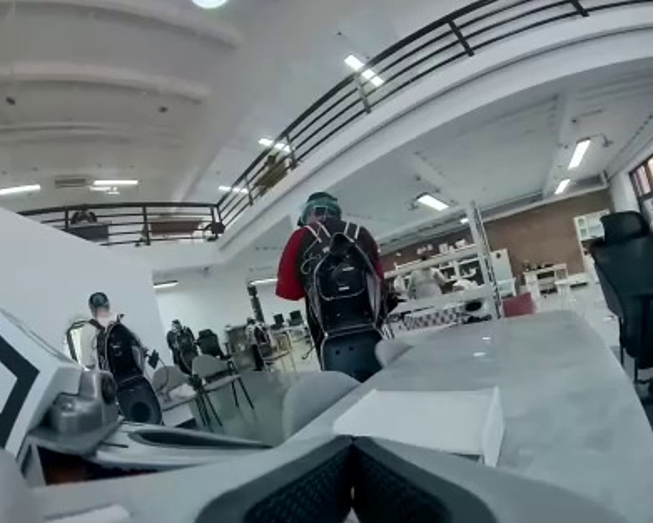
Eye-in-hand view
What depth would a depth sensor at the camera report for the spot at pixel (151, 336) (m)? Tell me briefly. Depth: 2.73 m.
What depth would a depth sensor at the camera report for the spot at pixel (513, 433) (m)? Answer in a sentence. It's about 0.27 m away.
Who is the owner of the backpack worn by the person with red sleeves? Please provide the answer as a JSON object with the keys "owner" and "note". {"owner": null, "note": "The owner of the backpack cannot be determined from the photo."}
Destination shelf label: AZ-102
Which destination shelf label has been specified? AZ-102
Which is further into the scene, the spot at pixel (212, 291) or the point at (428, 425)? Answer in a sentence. The spot at pixel (212, 291) is more distant.
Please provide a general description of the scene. The photo shows a spacious indoor work area with white walls, tables, chairs and an upper level bordered by a dark railing. Several people wearing dark backpack-like equipment are visible, most of them facing away from the camera. Dark gripper parts appear at the bottom edge of the view, in front of a grey tabletop.
